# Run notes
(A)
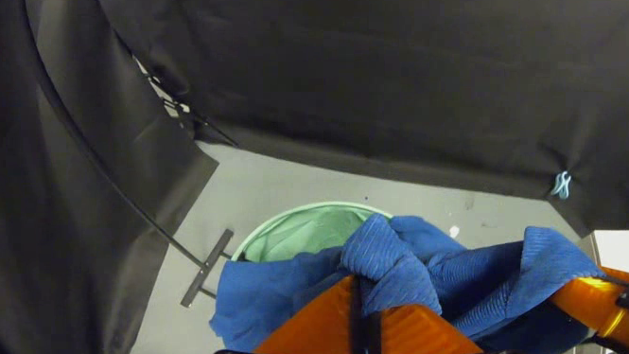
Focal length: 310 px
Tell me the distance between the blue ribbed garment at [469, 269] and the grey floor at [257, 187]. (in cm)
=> 100.9 centimeters
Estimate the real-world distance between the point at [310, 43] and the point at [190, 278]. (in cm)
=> 92.6 centimeters
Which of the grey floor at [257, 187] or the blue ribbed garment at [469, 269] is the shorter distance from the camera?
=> the blue ribbed garment
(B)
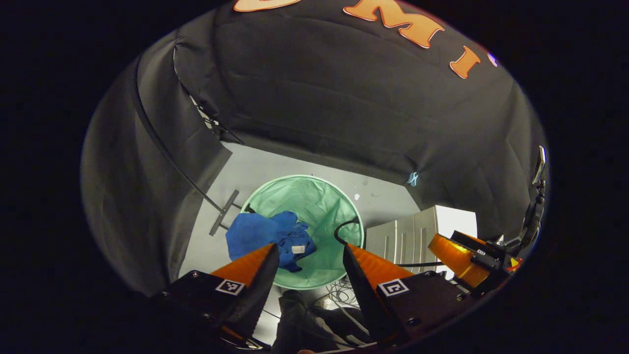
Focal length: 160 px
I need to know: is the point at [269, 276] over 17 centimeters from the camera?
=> no
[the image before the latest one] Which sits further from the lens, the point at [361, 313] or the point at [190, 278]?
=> the point at [190, 278]
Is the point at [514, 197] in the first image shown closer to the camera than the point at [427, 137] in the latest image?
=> no
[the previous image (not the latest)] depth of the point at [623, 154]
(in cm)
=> 60.7 centimeters
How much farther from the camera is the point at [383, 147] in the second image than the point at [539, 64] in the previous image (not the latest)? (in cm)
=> 26.4 centimeters
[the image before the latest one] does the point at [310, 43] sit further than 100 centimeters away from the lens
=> no
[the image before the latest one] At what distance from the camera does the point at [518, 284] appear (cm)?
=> 11.9 centimeters
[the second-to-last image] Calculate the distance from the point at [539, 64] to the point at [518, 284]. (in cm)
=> 67.7 centimeters
